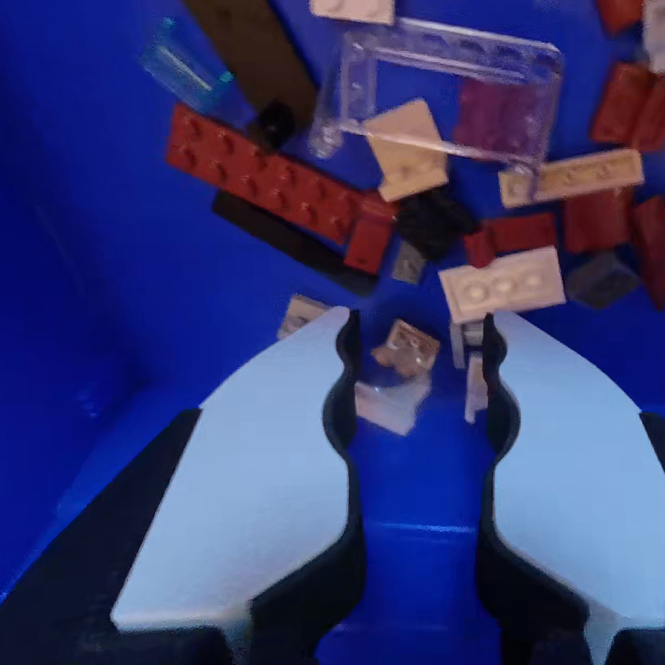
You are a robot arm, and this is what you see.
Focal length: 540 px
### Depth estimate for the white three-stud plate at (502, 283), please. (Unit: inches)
5.8 in

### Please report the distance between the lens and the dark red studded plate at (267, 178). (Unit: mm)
144 mm

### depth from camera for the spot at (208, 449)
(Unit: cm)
8.9 cm

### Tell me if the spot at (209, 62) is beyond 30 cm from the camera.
no

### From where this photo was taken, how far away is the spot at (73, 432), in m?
0.187 m

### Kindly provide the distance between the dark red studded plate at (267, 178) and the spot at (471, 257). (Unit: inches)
2.2 in

